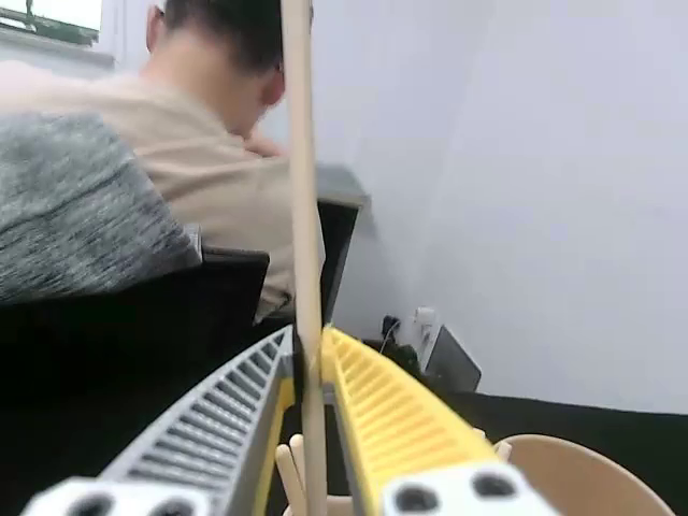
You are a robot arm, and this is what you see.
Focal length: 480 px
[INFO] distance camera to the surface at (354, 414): 10.1 cm.
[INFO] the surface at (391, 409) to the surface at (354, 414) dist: 0.8 cm.
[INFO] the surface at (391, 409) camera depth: 10.1 cm.
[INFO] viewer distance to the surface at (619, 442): 53.4 cm.
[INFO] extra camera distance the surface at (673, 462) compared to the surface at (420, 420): 41.4 cm.
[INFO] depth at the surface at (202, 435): 9.1 cm.
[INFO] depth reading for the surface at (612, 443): 53.1 cm.
